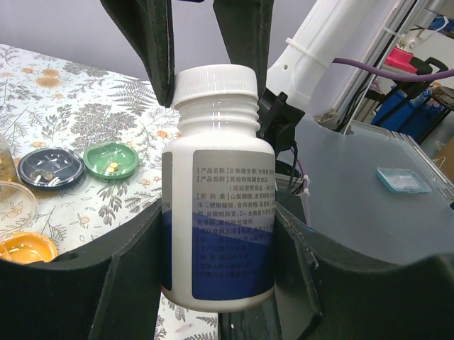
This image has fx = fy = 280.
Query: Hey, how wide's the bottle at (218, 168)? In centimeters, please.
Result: 4.5 cm
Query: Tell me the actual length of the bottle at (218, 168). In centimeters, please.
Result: 9.2 cm
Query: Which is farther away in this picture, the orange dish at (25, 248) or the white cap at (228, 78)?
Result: the orange dish
